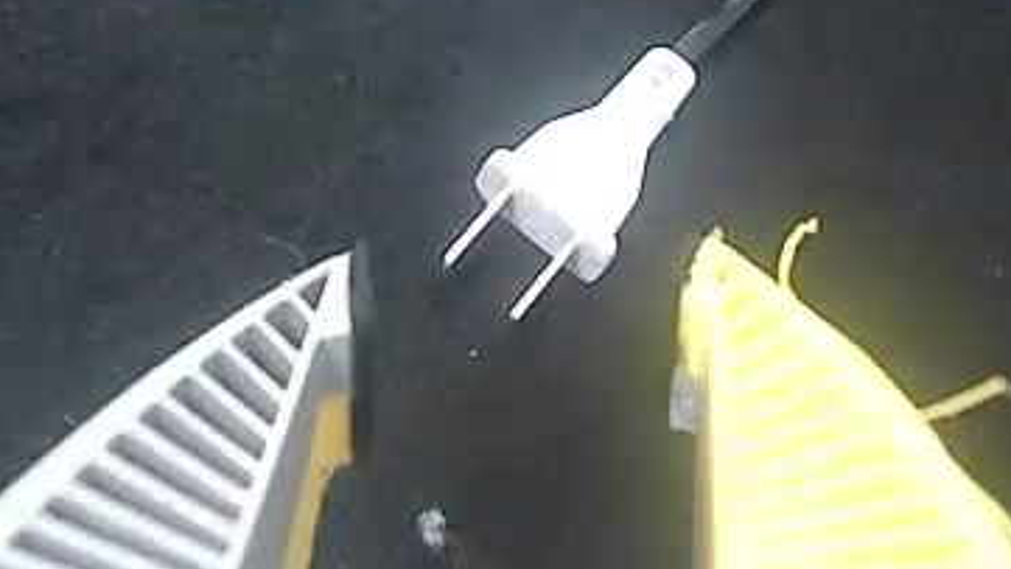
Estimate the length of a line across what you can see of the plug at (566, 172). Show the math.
Actual size ≈ 2.0 cm
Edge pixels: (515, 148), (635, 204)
Size in pixels = √((635 - 515)² + (204 - 148)²) = 132 px
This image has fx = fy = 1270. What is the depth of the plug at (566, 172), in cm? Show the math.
Distance from the camera = focal length · actual size / size in pixels = 1270 · 2.0 / 132 = 19.2 cm
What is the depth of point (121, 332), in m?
0.182
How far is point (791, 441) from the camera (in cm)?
10.2
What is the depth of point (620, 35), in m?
0.219
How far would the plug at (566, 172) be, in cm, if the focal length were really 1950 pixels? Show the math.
Distance from the camera = focal length · actual size / size in pixels = 1950 · 2.0 / 132 = 29.5 cm
